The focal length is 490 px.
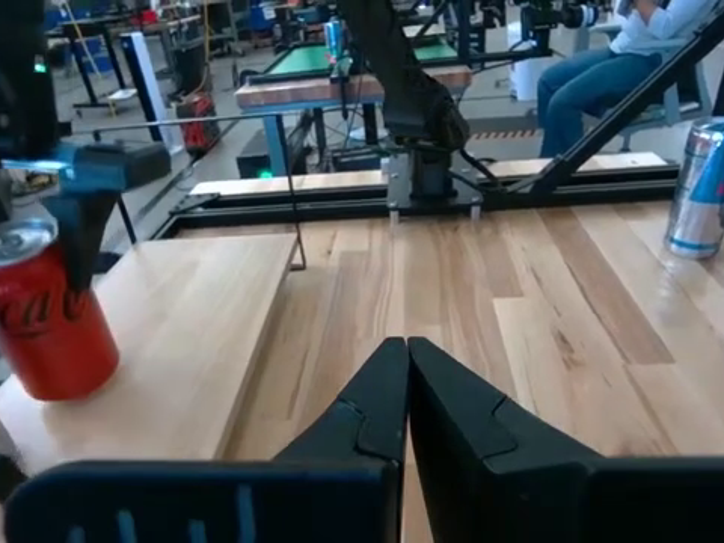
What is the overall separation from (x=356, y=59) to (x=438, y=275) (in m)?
1.384

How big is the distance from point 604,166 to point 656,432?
49.2 centimetres

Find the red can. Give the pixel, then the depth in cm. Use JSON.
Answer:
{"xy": [38, 320], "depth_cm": 31.1}

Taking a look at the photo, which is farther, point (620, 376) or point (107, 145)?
point (620, 376)

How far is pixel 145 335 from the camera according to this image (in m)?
0.417

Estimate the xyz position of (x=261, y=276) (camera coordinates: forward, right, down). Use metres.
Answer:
(0.486, -0.100, 0.005)

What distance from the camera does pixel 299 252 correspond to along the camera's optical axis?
0.616 meters

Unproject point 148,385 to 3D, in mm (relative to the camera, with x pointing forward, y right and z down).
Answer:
(364, -160, 85)

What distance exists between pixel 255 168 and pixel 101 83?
3.574m

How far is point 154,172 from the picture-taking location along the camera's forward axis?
0.293 meters

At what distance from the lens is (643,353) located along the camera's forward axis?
40.2 cm

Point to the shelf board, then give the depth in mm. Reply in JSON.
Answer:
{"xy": [180, 302], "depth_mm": 457}

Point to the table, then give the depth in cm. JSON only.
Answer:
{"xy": [466, 332], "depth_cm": 44.9}

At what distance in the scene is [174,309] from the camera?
44.8 centimetres

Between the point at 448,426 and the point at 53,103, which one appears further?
the point at 53,103

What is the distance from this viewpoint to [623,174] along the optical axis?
2.243ft

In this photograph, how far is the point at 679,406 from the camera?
352 millimetres

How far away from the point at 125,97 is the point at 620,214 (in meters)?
4.877

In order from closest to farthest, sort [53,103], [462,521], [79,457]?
[462,521] < [53,103] < [79,457]

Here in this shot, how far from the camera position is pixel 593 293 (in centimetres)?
47.9
